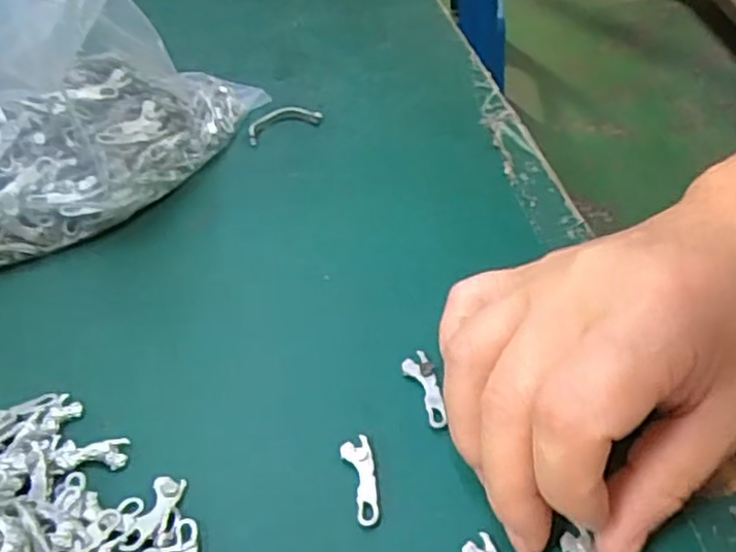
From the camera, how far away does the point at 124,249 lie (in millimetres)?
296

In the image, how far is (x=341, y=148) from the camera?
0.334 m

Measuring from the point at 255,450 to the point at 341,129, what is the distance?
163mm

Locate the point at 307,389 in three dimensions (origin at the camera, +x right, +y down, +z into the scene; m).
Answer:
(-0.021, 0.040, 0.253)

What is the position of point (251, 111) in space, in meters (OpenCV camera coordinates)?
(-0.055, -0.078, 0.347)

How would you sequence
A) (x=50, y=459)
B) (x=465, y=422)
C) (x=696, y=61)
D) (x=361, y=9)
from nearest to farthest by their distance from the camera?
(x=465, y=422)
(x=50, y=459)
(x=361, y=9)
(x=696, y=61)

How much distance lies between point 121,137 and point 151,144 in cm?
1.2

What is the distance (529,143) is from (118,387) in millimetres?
206

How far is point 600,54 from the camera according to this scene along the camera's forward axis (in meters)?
1.573

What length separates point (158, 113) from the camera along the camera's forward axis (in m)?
0.316

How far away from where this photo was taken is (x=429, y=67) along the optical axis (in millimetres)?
369

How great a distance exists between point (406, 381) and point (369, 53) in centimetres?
20.0

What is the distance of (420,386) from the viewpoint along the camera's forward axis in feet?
0.820

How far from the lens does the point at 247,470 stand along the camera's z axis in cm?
23.5

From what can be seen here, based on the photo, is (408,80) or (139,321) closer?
(139,321)

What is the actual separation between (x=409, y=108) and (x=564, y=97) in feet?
4.085

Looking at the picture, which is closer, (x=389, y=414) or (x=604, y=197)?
(x=389, y=414)

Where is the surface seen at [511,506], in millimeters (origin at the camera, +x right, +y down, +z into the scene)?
(40, 64, 198)

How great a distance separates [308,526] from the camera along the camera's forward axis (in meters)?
0.223

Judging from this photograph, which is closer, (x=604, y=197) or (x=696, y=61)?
(x=604, y=197)

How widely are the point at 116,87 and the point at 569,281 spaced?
0.733 feet

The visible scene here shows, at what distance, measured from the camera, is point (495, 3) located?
134.0 cm

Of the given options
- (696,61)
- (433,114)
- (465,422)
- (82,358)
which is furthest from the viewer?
(696,61)
